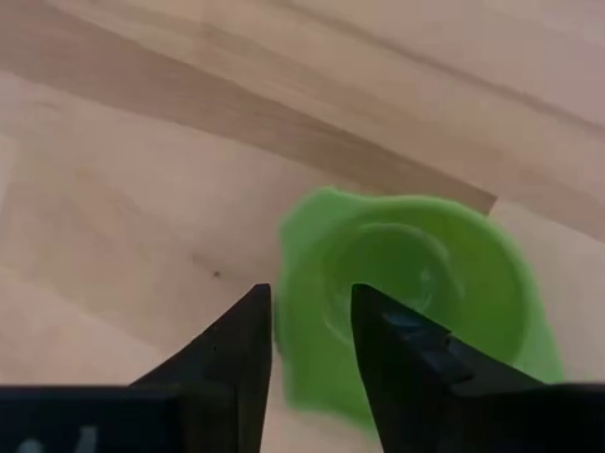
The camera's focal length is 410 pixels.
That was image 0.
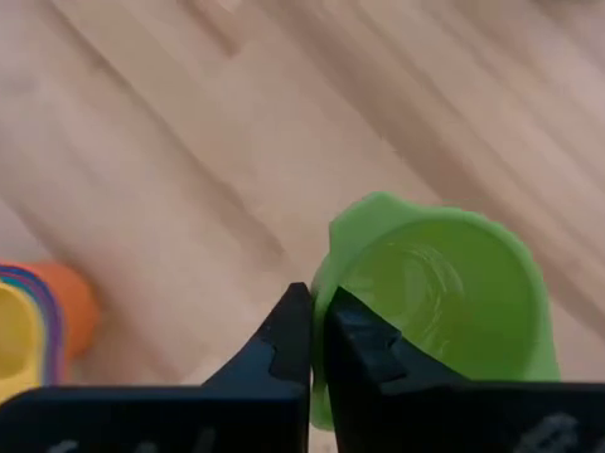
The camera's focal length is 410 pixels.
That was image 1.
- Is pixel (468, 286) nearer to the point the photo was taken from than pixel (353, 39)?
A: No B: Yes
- B
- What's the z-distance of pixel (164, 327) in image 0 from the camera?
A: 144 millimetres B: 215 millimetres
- A
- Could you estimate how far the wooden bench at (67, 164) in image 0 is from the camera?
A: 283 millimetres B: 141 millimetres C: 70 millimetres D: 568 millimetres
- B
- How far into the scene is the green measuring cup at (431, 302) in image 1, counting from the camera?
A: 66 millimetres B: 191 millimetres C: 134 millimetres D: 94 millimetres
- C
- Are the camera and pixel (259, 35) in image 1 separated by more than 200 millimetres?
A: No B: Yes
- B
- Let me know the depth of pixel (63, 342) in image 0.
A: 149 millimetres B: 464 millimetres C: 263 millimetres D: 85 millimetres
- A
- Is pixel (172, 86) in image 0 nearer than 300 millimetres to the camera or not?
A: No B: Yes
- B
